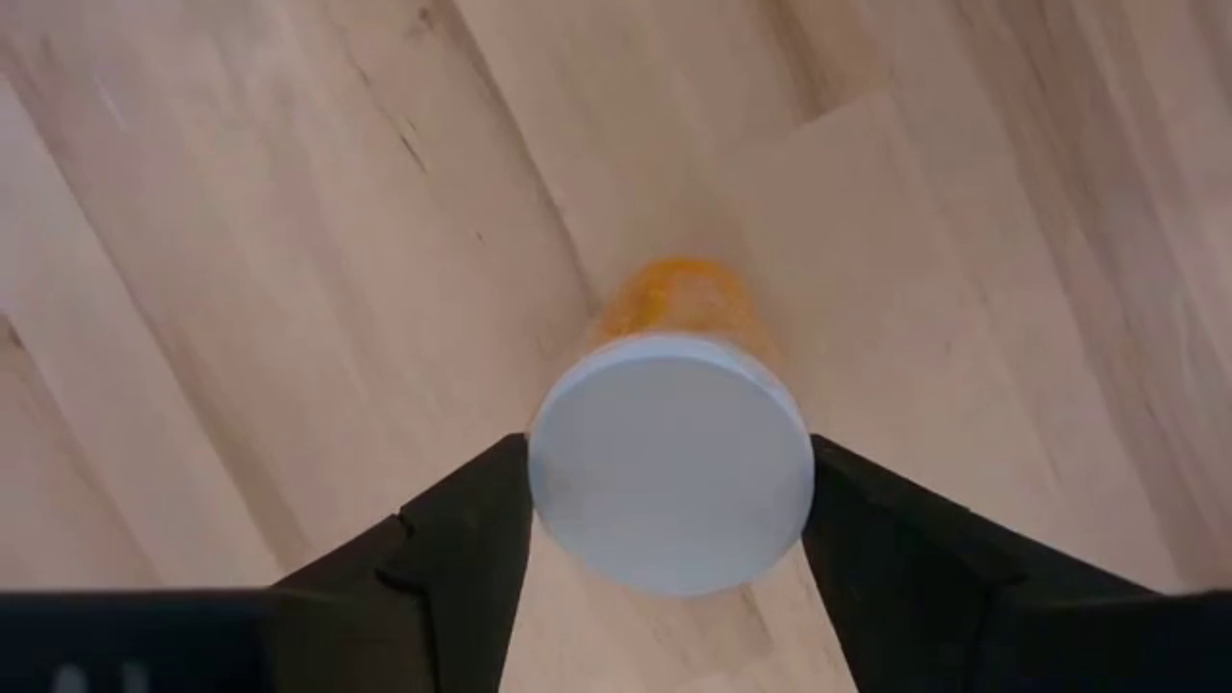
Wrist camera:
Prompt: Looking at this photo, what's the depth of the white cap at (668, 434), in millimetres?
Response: 93

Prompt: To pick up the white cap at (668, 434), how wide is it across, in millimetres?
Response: 42

